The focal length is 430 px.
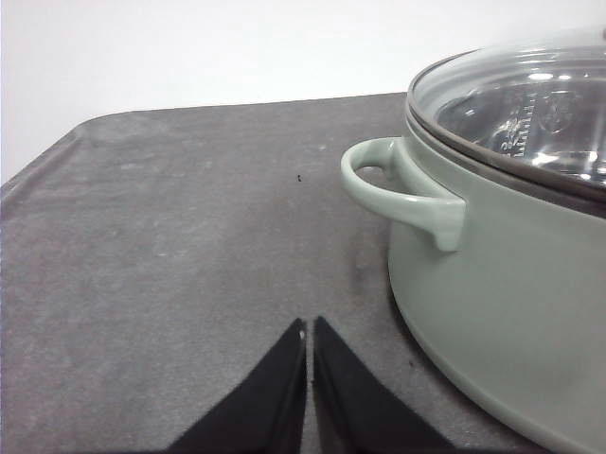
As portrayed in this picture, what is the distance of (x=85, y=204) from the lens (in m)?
0.460

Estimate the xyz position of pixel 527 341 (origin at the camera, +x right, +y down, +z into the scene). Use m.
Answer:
(0.082, 0.045, 0.167)

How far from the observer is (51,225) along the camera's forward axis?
16.79 inches

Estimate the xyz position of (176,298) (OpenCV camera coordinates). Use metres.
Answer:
(-0.104, 0.054, 0.323)

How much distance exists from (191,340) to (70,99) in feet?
1.983

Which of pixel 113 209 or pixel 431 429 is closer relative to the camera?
pixel 431 429

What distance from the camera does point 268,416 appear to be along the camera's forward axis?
7.7 centimetres

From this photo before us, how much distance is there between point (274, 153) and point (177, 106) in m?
0.276

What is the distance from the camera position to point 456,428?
0.223m

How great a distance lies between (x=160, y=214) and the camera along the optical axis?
432mm

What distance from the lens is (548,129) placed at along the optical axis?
0.310 m

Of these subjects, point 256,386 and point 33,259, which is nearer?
point 256,386

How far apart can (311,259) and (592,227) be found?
0.237 metres

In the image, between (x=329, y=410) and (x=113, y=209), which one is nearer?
(x=329, y=410)

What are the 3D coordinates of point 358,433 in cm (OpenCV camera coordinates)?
(0.7, 3.5, 7.2)

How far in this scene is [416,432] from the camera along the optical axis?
7.3 cm

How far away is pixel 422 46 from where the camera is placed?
0.687 meters

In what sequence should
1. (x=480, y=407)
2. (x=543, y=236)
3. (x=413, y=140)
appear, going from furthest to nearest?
(x=480, y=407) → (x=413, y=140) → (x=543, y=236)

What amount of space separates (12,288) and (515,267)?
1.210ft

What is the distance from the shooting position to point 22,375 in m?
0.271

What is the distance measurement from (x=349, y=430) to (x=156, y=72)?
2.395 feet

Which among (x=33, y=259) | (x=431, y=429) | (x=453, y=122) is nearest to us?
(x=431, y=429)

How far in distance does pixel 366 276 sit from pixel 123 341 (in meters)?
0.177
